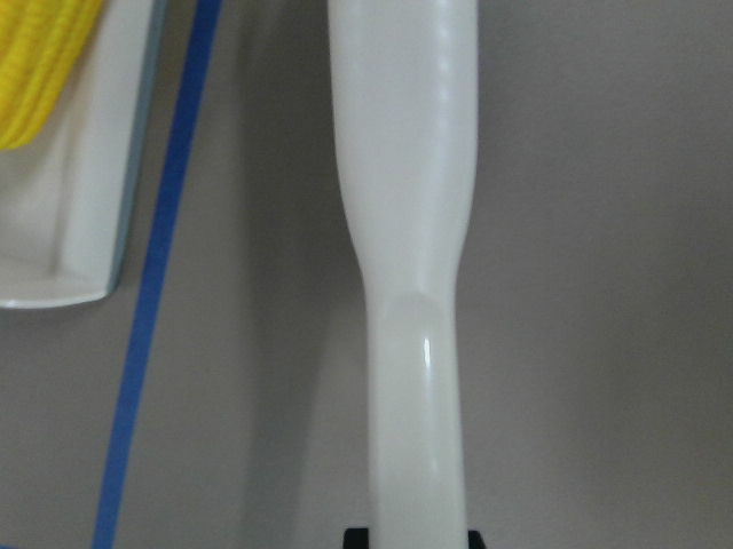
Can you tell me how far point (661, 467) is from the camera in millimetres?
251

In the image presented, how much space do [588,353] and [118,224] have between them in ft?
0.720

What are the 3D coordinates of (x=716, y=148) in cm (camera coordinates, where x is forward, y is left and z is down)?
(23.3, -15.4, -5.5)

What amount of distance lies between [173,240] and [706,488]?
10.87 inches

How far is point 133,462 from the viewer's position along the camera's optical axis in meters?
0.247

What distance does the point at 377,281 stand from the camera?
0.441 ft

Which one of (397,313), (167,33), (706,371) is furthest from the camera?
(706,371)

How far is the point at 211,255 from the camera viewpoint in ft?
0.776

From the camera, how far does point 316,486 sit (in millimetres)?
250

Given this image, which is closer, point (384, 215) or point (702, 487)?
point (384, 215)

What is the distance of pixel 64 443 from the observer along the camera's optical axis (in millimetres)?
245

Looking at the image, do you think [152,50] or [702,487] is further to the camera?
[702,487]

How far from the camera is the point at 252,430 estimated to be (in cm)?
24.6

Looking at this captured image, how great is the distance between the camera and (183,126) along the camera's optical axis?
230 millimetres

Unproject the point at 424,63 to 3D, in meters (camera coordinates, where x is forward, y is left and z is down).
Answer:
(0.135, -0.014, -0.054)

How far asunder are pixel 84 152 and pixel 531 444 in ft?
0.785

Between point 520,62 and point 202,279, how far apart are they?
169 mm

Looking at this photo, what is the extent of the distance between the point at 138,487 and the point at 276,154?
168mm

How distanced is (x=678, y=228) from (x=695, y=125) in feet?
0.149

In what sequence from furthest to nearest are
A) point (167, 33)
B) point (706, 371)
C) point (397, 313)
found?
point (706, 371), point (167, 33), point (397, 313)

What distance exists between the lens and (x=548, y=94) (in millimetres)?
229

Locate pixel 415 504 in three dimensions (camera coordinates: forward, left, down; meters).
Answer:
(0.125, -0.011, 0.055)
